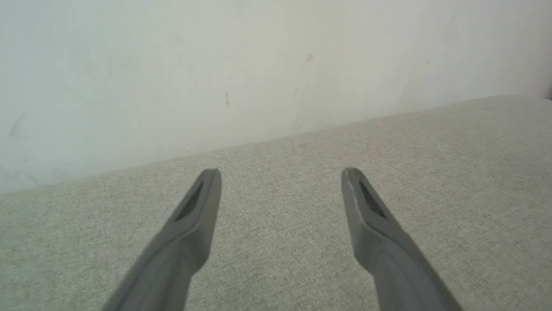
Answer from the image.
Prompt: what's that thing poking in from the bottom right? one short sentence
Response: it's one of the gripper's dark grey fingers.

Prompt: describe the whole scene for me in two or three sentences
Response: a gripper with two dark grey fingers is held open over a plain, speckled greyish surface. behind it is a pale wall with a few faint marks and scuffs. there's nothing between the fingers.

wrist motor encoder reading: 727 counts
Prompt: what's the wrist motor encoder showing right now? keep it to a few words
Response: 727 counts

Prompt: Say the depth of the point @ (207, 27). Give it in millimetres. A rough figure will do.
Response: 348

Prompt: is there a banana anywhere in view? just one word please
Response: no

